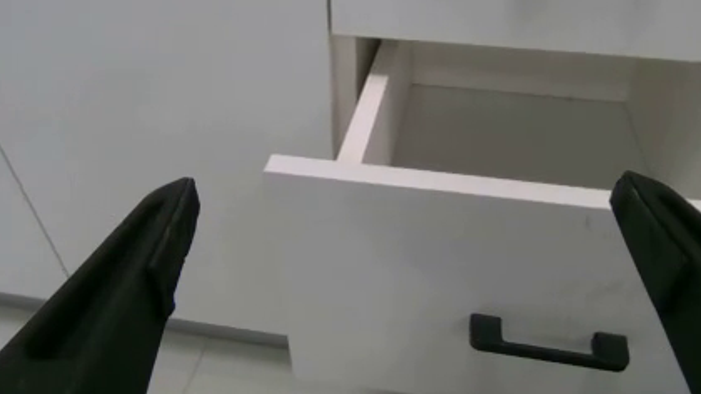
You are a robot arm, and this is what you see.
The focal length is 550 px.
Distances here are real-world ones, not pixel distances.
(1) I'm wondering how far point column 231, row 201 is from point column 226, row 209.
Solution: around 1.4 centimetres
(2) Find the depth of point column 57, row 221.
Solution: around 65.6 centimetres
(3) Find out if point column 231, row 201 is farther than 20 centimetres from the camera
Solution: yes
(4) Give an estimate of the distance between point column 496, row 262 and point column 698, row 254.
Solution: around 22.3 centimetres
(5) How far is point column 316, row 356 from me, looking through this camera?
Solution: around 40.2 centimetres
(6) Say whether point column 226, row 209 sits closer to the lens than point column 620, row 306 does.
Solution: no
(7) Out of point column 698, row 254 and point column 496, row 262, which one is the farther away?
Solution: point column 496, row 262
